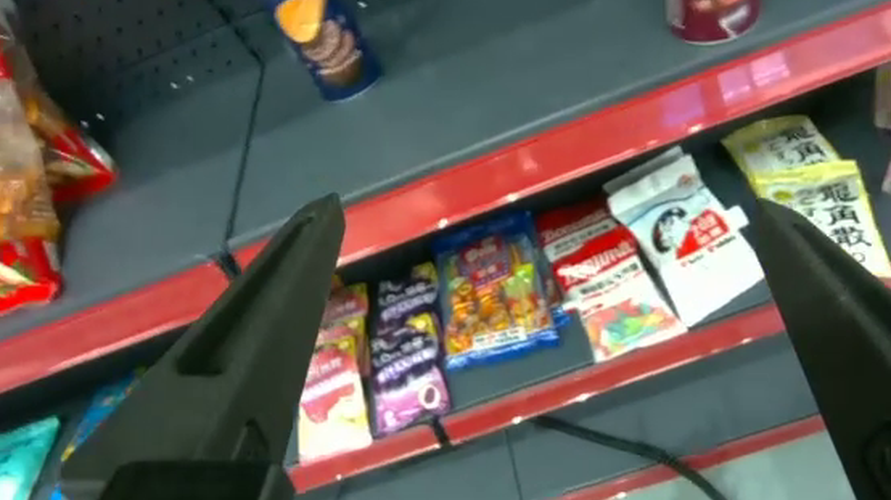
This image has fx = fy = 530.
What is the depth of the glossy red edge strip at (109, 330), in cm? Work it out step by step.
Physical size ≈ 4.1 cm
Endpoints: (100, 304), (117, 349)
Size in the image = √((117 − 100)² + (349 − 304)²) = 48 px
Depth = focal length × physical size / size in the image = 530 × 4.1 / 48 = 45.3 cm
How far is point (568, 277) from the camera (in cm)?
75.6
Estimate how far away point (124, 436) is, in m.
0.068
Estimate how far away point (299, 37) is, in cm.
45.4
